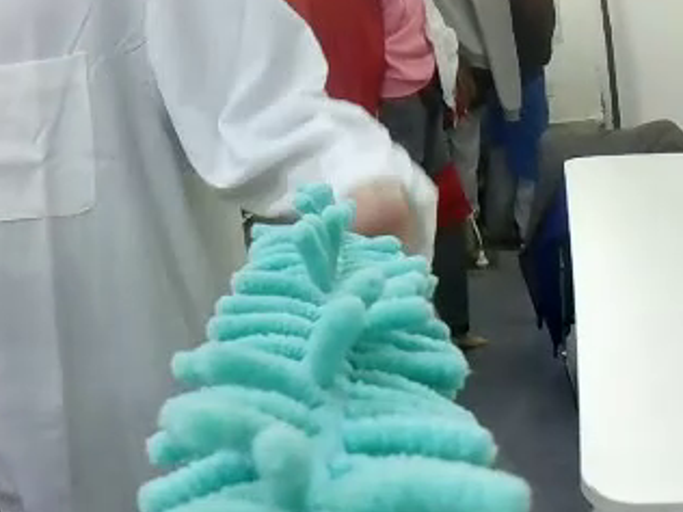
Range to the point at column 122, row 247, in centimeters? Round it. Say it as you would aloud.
Sixty centimetres
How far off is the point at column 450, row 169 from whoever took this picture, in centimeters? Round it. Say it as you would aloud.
Two hundred fifty-two centimetres
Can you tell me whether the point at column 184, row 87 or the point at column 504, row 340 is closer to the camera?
The point at column 184, row 87
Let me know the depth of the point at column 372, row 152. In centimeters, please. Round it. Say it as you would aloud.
Fifty-three centimetres
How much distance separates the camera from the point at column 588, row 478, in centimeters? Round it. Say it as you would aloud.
Fifty-six centimetres
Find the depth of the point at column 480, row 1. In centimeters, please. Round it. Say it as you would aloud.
Two hundred ninety-six centimetres
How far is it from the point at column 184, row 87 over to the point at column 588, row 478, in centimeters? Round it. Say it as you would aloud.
Forty-two centimetres
